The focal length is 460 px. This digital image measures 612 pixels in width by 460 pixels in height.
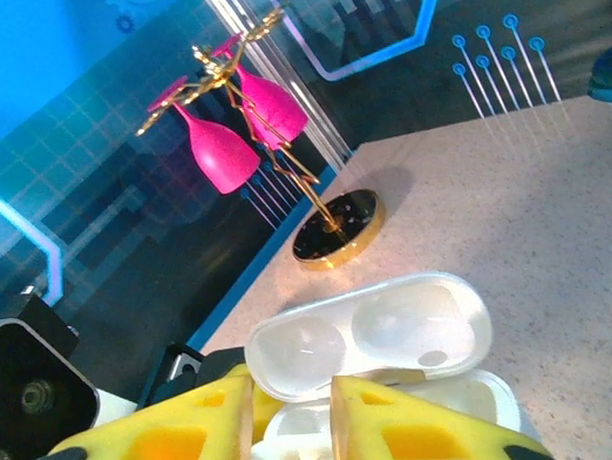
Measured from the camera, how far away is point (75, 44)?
2.201 ft

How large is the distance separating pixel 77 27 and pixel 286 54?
1.180 ft

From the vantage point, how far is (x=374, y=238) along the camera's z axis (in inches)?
25.28

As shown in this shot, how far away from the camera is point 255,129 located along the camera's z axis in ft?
2.355

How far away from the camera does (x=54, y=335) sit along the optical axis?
13.1cm

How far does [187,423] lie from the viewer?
0.070 m

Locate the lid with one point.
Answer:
[372, 337]

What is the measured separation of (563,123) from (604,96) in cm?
17.7

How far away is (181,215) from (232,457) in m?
0.734

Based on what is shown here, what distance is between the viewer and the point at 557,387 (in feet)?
1.141

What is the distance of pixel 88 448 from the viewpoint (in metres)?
0.062

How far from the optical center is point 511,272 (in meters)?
0.454

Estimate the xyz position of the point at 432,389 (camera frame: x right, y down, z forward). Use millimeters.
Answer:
(26, 33, 96)

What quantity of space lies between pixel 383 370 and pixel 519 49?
2.041 feet

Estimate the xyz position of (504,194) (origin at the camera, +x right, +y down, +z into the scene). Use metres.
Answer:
(0.232, -0.042, 0.545)

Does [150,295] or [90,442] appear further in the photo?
[150,295]

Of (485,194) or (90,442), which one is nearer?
(90,442)

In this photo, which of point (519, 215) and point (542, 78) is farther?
point (542, 78)
